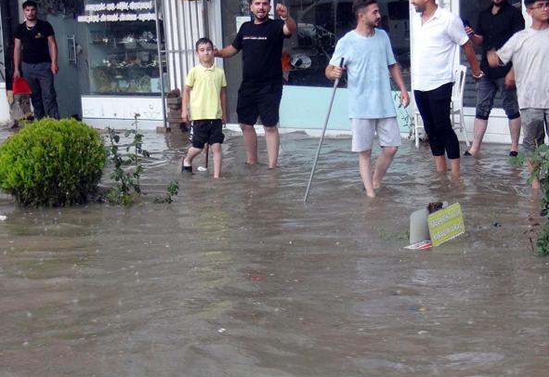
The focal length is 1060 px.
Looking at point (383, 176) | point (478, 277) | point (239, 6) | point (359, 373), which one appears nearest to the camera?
point (359, 373)

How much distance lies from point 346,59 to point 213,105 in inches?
77.8

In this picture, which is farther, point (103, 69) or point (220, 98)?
point (103, 69)

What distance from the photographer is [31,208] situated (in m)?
9.53

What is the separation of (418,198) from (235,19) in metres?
5.99

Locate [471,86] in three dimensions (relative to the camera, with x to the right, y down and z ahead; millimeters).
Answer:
(2337, -1207, 12492)

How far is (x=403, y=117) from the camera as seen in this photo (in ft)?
42.3

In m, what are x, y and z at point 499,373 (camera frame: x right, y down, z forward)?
(1.08, 0.89, 5.08)

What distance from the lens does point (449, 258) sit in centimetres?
712

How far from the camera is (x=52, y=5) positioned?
1697cm

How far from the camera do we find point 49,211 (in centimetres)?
940

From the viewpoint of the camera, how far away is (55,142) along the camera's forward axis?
9.35m

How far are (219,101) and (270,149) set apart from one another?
746 millimetres

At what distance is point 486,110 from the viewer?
11.1m

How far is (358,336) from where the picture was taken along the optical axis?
224 inches

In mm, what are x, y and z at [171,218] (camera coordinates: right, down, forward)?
(-862, 252, 8880)

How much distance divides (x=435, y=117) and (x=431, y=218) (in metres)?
2.65

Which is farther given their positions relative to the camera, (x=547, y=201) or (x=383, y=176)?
(x=383, y=176)

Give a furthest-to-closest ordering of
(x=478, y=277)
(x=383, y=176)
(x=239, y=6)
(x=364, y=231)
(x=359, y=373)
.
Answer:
(x=239, y=6) → (x=383, y=176) → (x=364, y=231) → (x=478, y=277) → (x=359, y=373)

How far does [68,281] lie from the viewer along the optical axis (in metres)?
7.00

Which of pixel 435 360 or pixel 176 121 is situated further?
pixel 176 121

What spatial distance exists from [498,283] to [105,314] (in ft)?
7.83

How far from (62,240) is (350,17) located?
621cm
